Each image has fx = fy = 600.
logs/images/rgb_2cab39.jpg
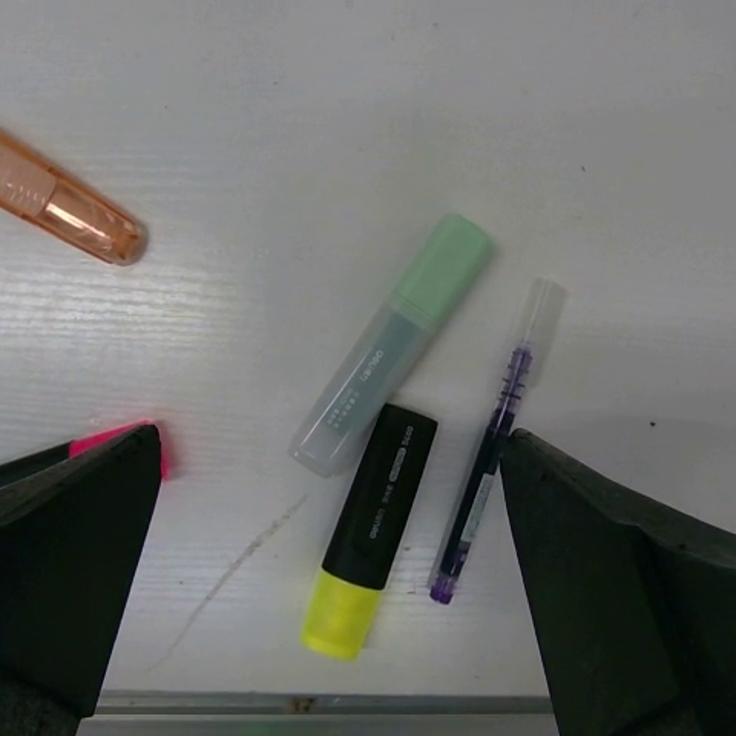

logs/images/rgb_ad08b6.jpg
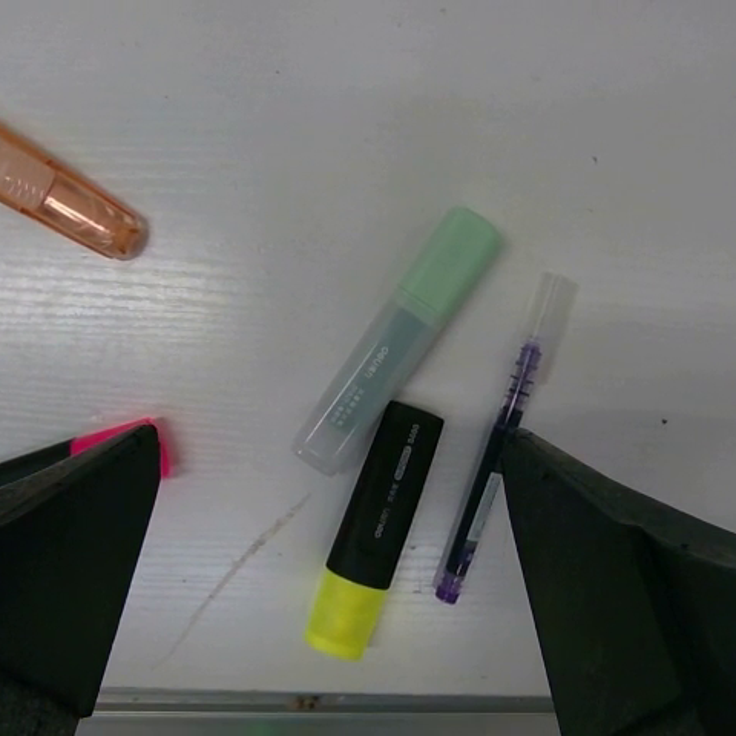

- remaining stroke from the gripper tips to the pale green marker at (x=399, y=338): 77 millimetres
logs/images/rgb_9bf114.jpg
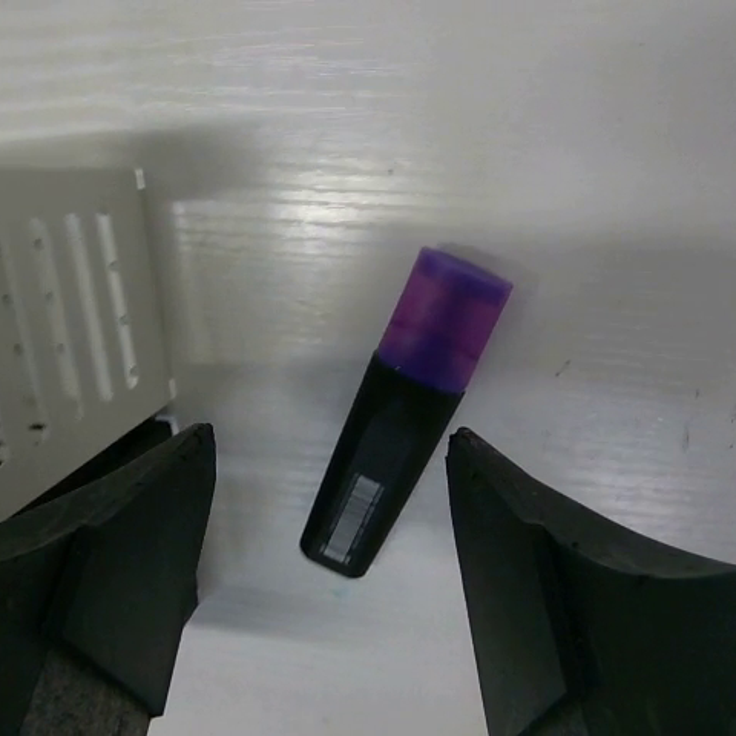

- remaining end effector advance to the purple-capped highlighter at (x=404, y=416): 15 millimetres
